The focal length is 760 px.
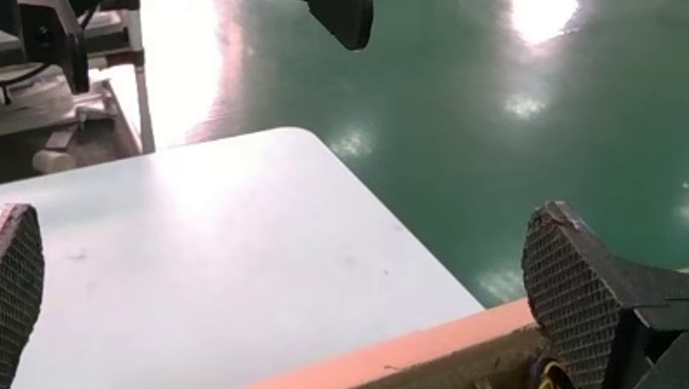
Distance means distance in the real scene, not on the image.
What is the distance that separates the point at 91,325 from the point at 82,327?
1.0 cm

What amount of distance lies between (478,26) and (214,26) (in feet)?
4.099

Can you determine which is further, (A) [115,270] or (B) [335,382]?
(A) [115,270]

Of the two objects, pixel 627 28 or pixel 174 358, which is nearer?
pixel 174 358

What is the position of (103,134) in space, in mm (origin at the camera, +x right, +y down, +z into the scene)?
(-585, -145, 1771)

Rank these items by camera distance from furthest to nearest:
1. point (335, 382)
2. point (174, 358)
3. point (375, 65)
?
point (375, 65) > point (174, 358) > point (335, 382)

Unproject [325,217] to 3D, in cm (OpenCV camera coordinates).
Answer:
(-3.0, 3.2, 106.1)

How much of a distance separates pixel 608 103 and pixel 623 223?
0.778 meters

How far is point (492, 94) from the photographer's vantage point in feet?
10.170

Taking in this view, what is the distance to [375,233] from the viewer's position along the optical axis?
1037 mm

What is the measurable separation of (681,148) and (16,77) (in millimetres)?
2304

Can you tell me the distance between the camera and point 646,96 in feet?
10.262

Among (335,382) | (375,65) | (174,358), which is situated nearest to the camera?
(335,382)

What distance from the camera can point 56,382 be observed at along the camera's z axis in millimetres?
788

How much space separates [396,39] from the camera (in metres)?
3.527

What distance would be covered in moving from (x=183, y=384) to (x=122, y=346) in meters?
0.093

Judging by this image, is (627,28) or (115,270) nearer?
(115,270)

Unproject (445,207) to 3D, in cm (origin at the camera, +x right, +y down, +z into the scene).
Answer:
(30.7, 4.0, 247.5)

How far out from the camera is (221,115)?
2916 mm

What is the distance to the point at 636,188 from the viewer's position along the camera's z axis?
2598mm

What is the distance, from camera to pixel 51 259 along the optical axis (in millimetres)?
951

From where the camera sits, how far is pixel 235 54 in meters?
3.372

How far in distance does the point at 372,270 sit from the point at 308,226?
0.121 m
